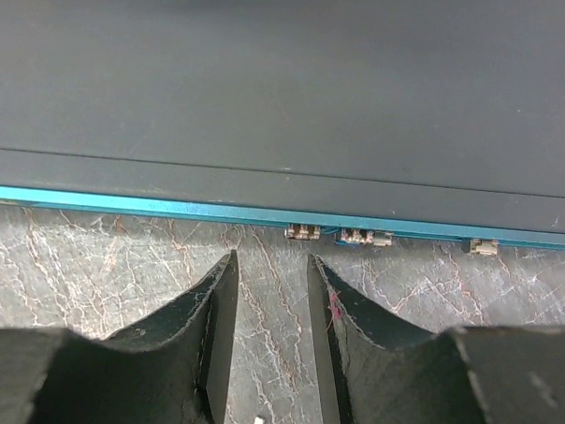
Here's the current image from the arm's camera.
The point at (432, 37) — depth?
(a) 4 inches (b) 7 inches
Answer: (b)
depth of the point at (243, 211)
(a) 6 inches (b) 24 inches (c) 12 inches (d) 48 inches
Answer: (a)
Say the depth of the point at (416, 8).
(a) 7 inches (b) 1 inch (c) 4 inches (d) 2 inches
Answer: (a)
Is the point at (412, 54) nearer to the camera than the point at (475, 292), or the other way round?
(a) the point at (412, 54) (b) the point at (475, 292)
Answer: (a)
